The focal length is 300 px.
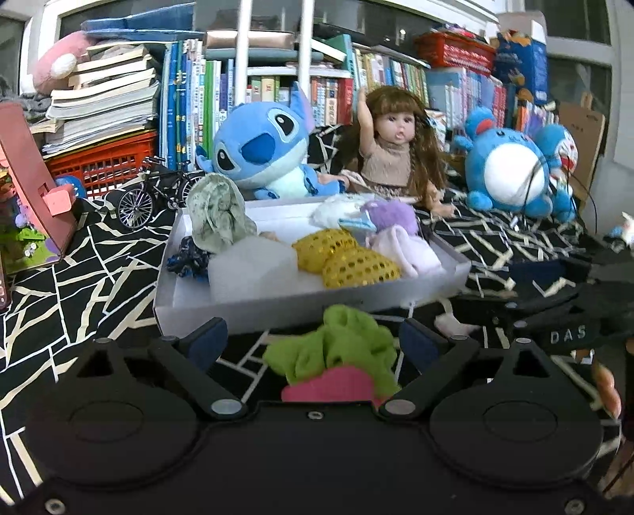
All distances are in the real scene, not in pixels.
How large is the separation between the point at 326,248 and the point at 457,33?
0.682 metres

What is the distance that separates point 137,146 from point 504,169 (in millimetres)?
673

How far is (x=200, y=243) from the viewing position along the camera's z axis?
273 mm

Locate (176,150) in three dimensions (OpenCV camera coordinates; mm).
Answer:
(-239, -173, 451)

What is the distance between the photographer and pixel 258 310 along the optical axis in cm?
22.3

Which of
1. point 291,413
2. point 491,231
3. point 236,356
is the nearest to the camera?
point 291,413

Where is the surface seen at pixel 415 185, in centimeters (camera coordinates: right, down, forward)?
(18.3, -11.9, 50.9)

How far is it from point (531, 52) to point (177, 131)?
0.922 m

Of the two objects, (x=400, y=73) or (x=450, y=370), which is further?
(x=400, y=73)

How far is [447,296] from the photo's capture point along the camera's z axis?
28.6cm

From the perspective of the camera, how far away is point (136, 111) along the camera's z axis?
1.195 feet

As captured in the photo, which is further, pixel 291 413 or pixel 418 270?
pixel 418 270

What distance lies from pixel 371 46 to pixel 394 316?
1.888ft

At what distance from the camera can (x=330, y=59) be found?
48.8 centimetres

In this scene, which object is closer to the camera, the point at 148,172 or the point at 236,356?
the point at 236,356

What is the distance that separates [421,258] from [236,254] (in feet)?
0.624

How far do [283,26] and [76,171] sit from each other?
63.5 cm

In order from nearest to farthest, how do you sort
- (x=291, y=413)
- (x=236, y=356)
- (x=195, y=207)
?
(x=291, y=413) → (x=236, y=356) → (x=195, y=207)

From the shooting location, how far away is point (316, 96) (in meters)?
0.522

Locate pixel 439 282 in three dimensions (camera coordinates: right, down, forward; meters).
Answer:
(0.122, 0.031, 0.271)

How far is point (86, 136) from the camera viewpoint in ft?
1.102

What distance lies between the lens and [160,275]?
237mm

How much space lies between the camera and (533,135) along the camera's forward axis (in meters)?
0.590
